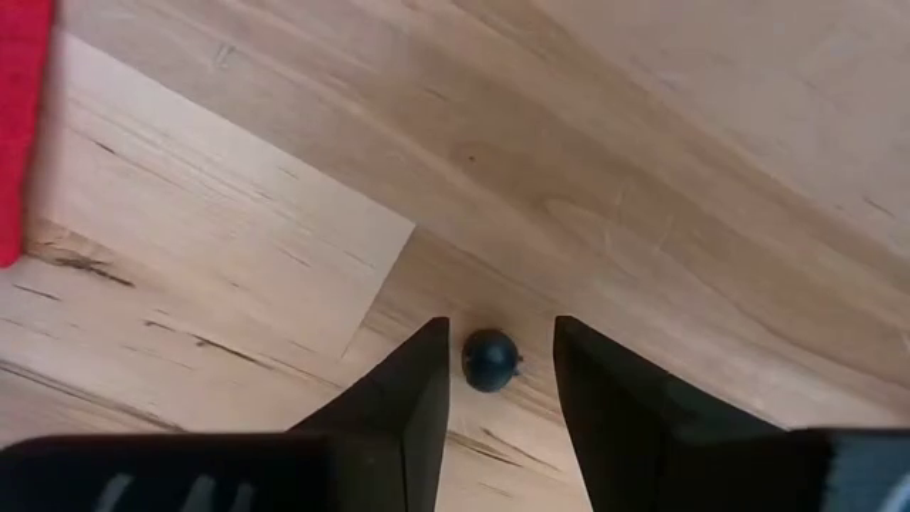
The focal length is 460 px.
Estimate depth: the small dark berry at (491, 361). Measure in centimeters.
11.5
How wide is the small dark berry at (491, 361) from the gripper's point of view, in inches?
0.6
